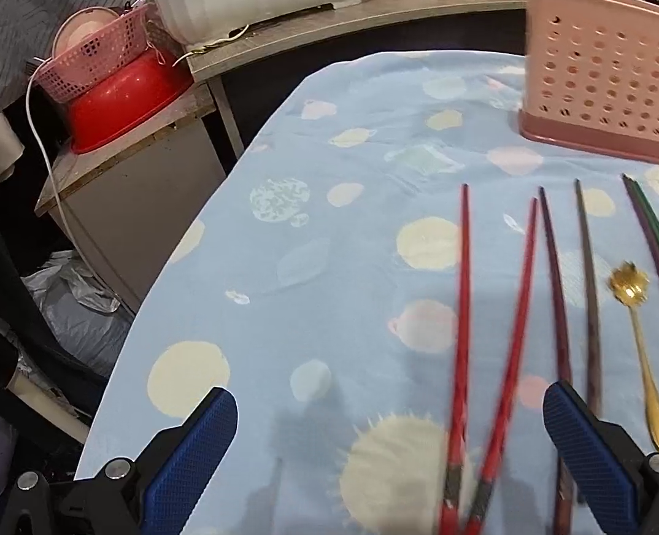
### Tell which is farther away: the pink perforated utensil holder at (614, 75) or the gold spoon at (639, 345).
the pink perforated utensil holder

### What's the depth of the pink basket at (98, 60) in this frame? In centimetres, please. No need to be exact.
51 cm

### Tell me which of the surface at (597, 142) and the surface at (440, 352) sits nearer to the lens.
the surface at (440, 352)

### how far is the gold spoon at (639, 345) from the pink perforated utensil holder at (614, 75) in real life
In centimetres, please. No need to be exact.
22 cm

### The surface at (310, 354) vs the surface at (574, 182), which is nearer the lens?
the surface at (310, 354)

### Let me know the depth of the surface at (163, 299). In centimetres, please. No need to be exact.
25 cm

